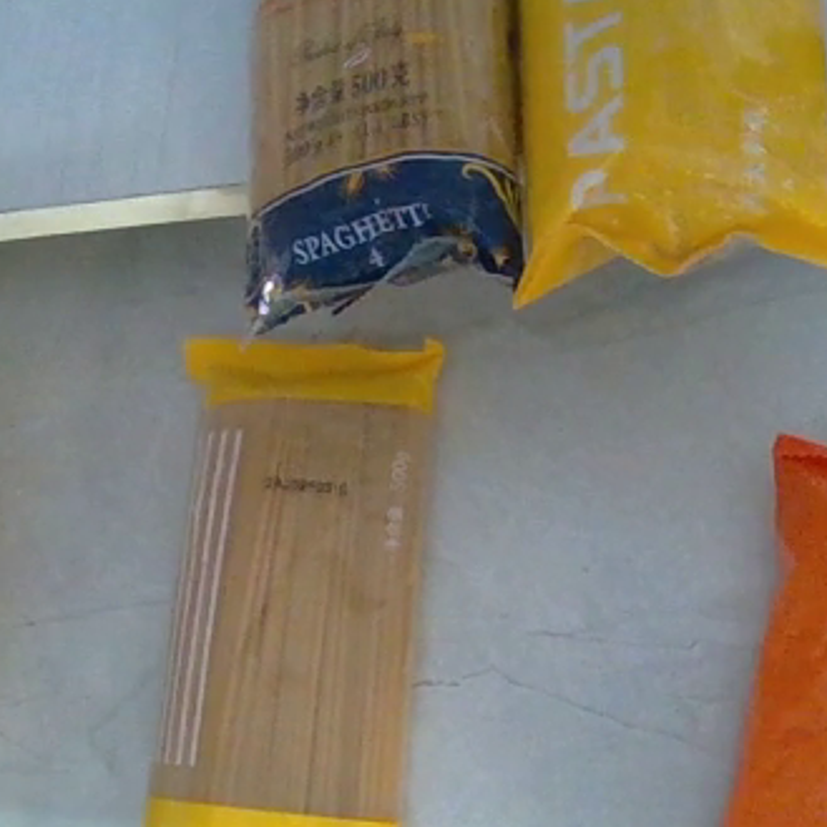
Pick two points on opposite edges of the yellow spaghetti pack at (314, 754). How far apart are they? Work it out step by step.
Physical span: about 7.5 cm
Edge pixels: (161, 738), (403, 764)
Apparent span = sqrt((403 - 161)^2 + (764 - 738)^2) = 243 px
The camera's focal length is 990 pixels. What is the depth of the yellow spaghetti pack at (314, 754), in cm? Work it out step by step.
Depth = focal length * physical span / apparent span = 990 * 7.5 / 243 = 30.6 cm
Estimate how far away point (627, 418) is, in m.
0.318
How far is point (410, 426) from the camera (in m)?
0.321
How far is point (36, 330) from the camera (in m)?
0.391
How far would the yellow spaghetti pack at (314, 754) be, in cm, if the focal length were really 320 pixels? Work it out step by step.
Depth = focal length * physical span / apparent span = 320 * 7.5 / 243 = 9.9 cm
